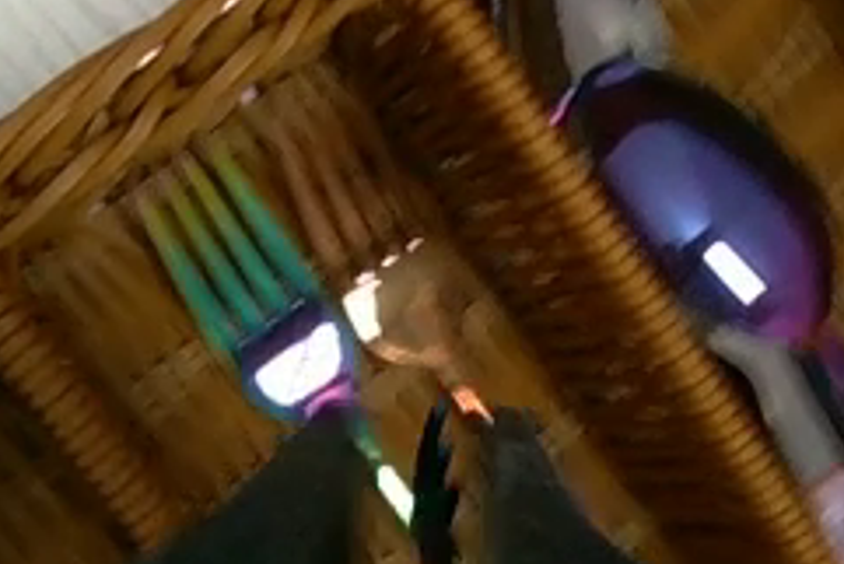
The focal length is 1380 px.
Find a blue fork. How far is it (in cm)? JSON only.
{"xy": [239, 274], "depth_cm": 26.6}
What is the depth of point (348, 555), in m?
0.125
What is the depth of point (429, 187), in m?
0.277
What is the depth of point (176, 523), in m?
0.218
